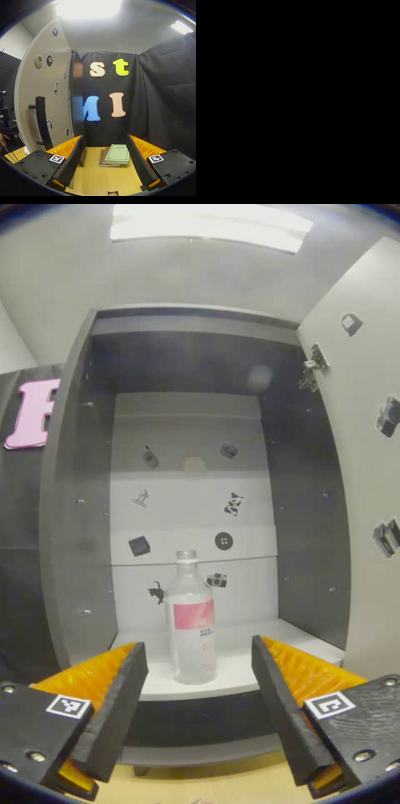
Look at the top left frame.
Tell me the depth offset from the point at column 160, row 127 to the point at column 152, row 50. Use inches.
5.2 inches
Between the point at column 92, row 56 and the point at column 52, row 140, which is further from where the shot was taken?
The point at column 92, row 56
So how far away from us is the point at column 94, row 42 in this picture (inches)?
42.4 inches
Based on this photo, what's the distance between the point at column 160, row 127 and the point at column 133, row 139 (inches)?
31.1 inches
how far the point at column 152, row 50 from the point at column 117, row 137
Use inches.
49.1 inches
